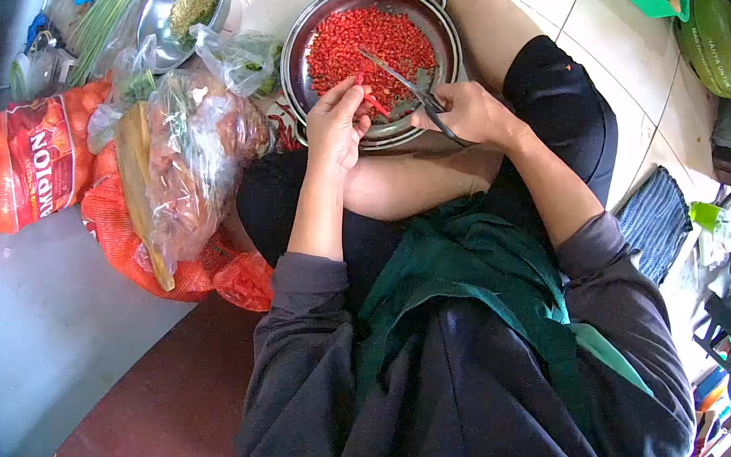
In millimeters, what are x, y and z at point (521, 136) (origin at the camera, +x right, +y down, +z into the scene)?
(173, -101, 279)

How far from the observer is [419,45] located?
396mm

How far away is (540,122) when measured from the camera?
29.3cm

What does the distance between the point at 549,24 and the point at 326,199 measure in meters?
0.486

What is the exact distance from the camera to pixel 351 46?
0.403 metres

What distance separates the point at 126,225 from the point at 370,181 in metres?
0.509

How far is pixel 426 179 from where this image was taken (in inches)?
16.22

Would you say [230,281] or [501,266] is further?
[230,281]

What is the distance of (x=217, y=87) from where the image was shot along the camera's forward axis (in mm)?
382

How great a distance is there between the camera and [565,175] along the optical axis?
260 millimetres

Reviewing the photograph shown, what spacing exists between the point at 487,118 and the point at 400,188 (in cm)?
16.2

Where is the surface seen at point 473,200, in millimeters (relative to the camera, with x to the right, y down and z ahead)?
(159, -40, 411)

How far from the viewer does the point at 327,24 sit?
1.297 feet

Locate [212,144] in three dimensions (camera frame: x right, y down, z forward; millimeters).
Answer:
(-224, -120, 370)

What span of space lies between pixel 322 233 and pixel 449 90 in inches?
9.04

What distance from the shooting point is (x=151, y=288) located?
1.499 feet

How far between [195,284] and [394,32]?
59.0cm

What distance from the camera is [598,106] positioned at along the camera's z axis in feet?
0.803

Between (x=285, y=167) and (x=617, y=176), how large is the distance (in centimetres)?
63.2
